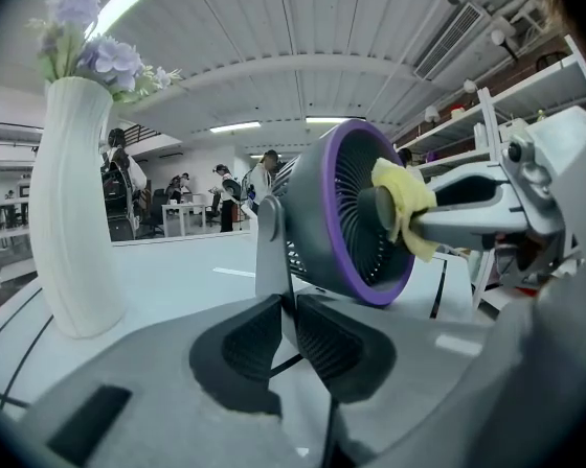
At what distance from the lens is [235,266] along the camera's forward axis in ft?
0.909

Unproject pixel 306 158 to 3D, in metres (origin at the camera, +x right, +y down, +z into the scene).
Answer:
(0.010, -0.055, 0.107)

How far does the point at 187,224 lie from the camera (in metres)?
3.330

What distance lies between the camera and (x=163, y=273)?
0.223 metres

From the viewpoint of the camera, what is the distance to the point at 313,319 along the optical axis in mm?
87

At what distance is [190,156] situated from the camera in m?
4.012

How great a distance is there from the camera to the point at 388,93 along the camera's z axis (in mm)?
1968

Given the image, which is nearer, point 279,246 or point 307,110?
point 279,246

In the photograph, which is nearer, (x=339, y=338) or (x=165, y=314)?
(x=339, y=338)

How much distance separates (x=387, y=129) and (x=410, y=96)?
150.6 cm

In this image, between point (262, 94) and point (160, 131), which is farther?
point (160, 131)

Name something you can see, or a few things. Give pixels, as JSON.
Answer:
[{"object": "white vase", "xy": [69, 215]}]

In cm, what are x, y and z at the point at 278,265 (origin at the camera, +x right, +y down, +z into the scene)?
(-1.0, 2.4, 11.7)

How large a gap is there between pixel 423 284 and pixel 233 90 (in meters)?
3.425

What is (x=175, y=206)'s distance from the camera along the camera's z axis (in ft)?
8.848

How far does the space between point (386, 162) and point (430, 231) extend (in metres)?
0.073

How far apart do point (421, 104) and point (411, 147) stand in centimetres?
124.3

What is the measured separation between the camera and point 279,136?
4.107m
